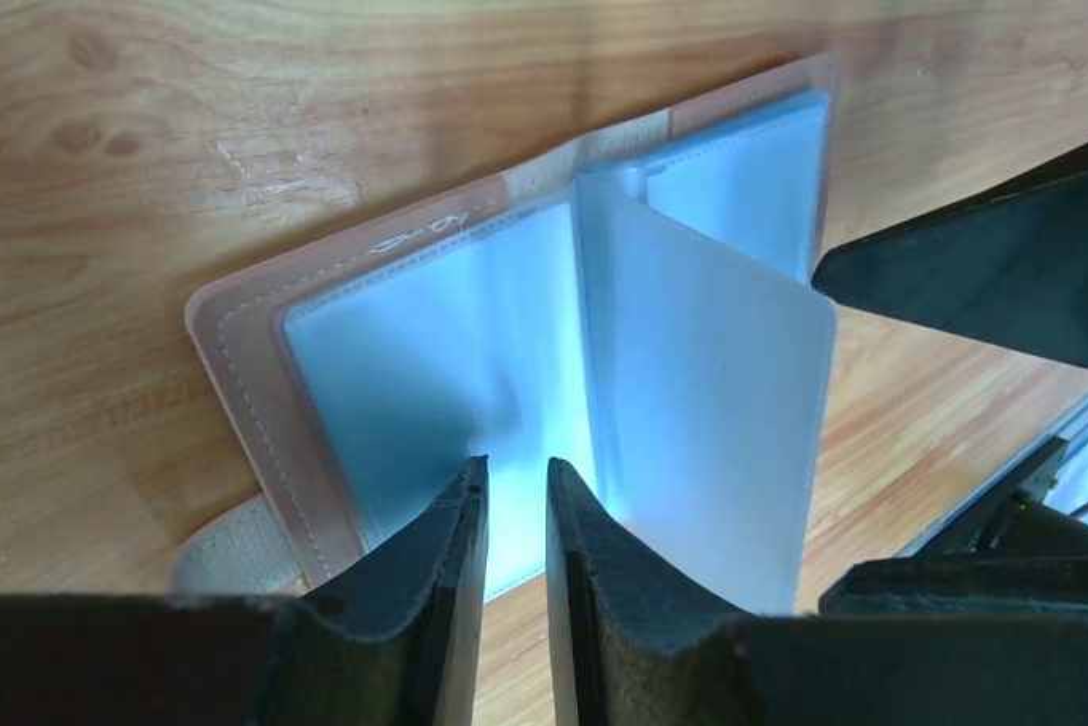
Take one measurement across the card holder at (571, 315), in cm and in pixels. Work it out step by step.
Actual span ~ 10.1 cm
Opposite edges: (192, 334), (831, 334)
Apparent span = 831 - 192 = 639 px
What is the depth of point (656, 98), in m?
0.14
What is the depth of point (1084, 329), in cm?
17.1
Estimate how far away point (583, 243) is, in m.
0.15
